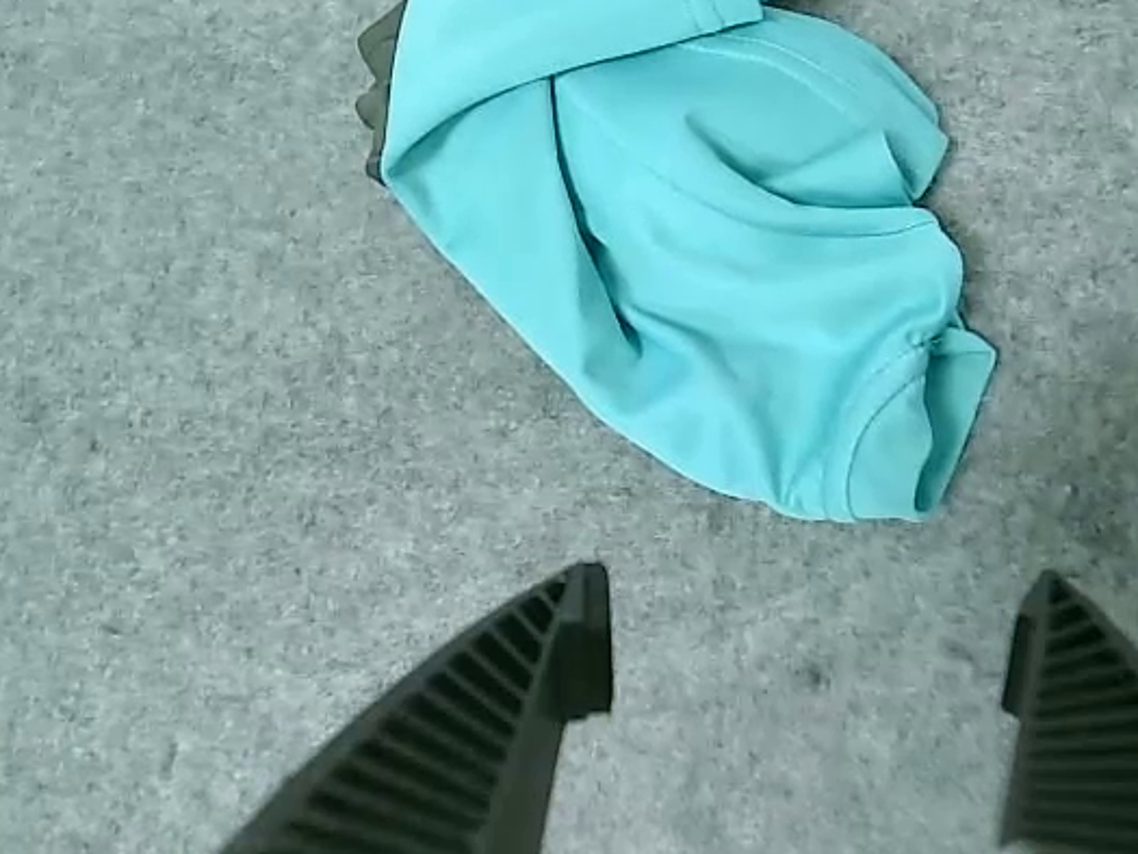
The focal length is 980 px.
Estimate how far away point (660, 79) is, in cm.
28.2
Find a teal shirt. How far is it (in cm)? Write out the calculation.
Location: (694, 211)
Endpoints: (544, 359), (875, 47)
Size in the image = sqrt((875 - 544)**2 + (359 - 47)**2) = 455 px
True size ~ 13.6 cm
Depth = focal length * true size / size in the image = 980 * 13.6 / 455 = 29.3 cm
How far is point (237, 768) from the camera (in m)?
0.316
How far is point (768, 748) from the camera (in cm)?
27.7
